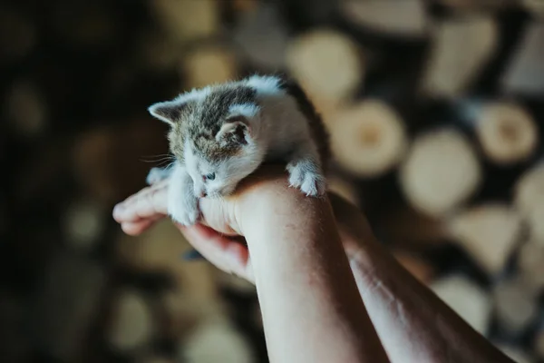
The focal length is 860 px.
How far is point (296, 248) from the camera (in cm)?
48.8
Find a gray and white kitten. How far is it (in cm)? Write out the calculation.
Position in the image: (238, 139)
Opposite edges: (150, 171), (320, 121)
Size in the image = √((320 - 150)² + (171 - 121)²) = 177 px
Physical size ≈ 12.0 cm
Distance = focal length · physical size / size in the image = 860 · 12.0 / 177 = 58.3 cm
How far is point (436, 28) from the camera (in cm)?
81.5
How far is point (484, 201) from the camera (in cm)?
83.3
